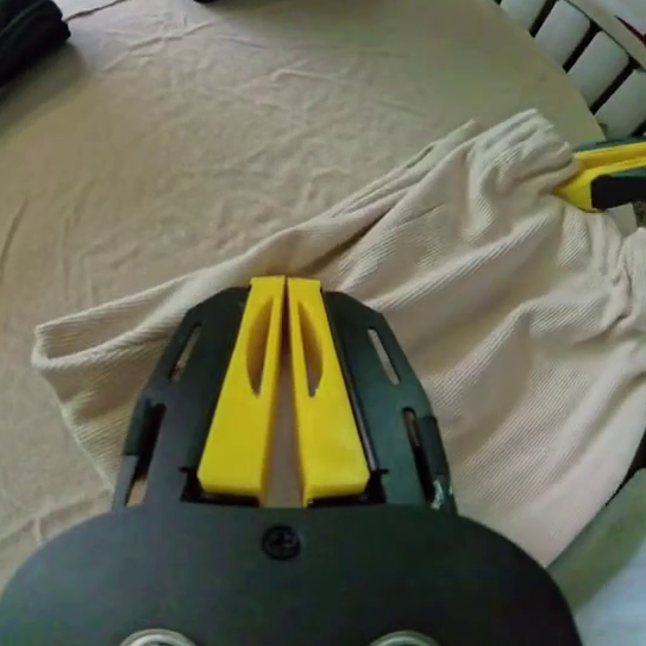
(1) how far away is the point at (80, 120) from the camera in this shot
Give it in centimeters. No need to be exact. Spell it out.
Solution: Twenty-one centimetres.
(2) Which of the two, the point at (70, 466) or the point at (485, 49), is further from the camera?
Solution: The point at (485, 49).
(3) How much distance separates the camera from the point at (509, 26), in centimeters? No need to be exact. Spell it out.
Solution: Thirty-five centimetres.
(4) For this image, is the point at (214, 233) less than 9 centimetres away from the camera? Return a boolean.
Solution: False
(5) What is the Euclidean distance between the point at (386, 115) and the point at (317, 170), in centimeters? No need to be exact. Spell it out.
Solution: Nine centimetres.
